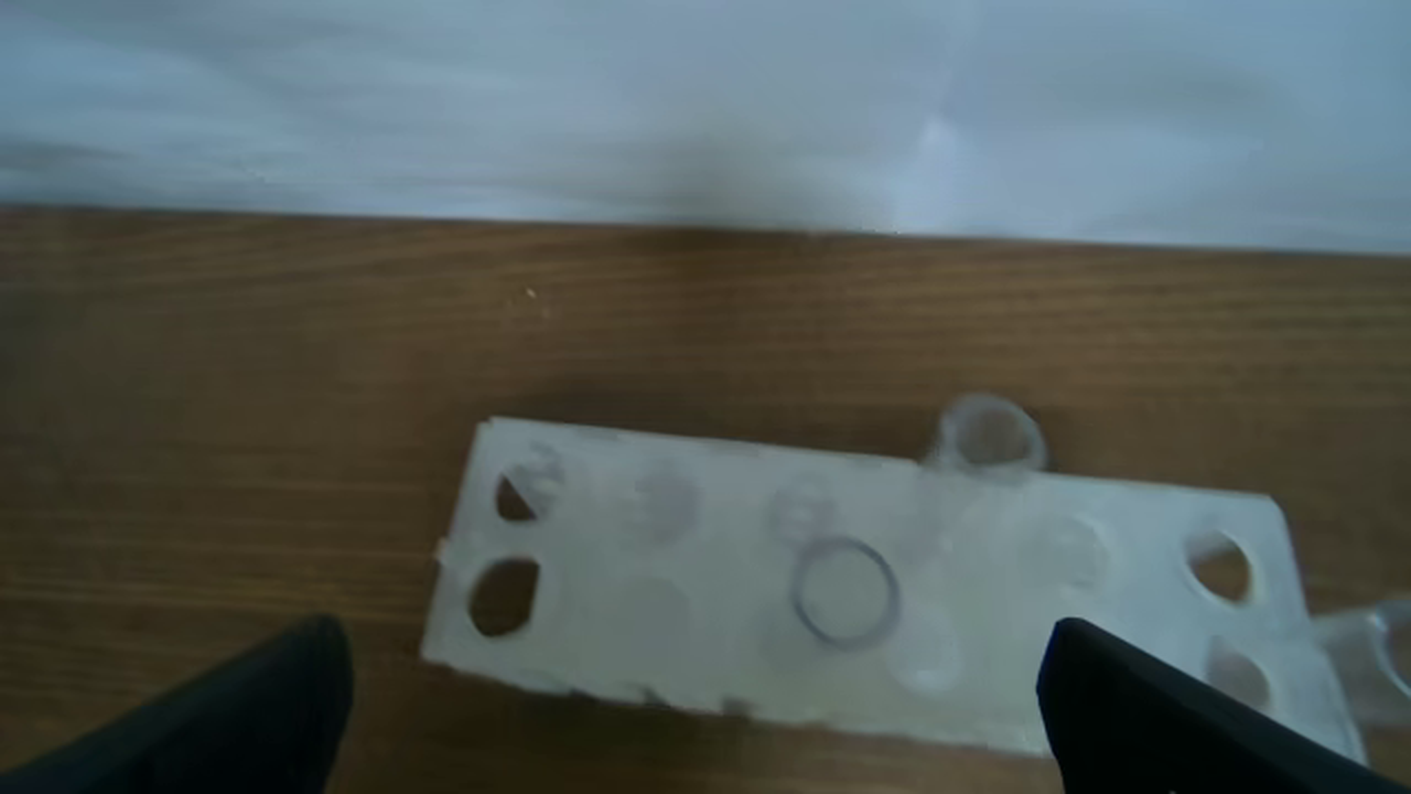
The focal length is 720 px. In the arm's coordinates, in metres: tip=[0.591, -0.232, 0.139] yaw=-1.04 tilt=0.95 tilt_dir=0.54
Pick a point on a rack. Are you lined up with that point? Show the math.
Rack: at (706, 636)
Spot straight below the gripper: (698, 701)
Offset right in the picture ≈ 0.002 m
Offset up in the picture ≈ 0.013 m
Picture right, in the arm's axes = (cos(yaw), sin(yaw)) = (cos(-1.04), sin(-1.04)) = (0.506, -0.862)
Picture up, in the arm's axes = (-sin(yaw), cos(yaw)) = (0.862, 0.506)
Move = offset right × picture right + offset up × picture up = 0.002 × (0.506, -0.862) + 0.013 × (0.862, 0.506) = (0.012, 0.005) m
Goal = tip + move = (0.591, -0.232) + (0.012, 0.005) = (0.603, -0.227) m
Distance to move = √(0.012² + 0.005²) = 0.013 m
Lined up (within 0.02 m)? 0.013 < 0.02, so yes
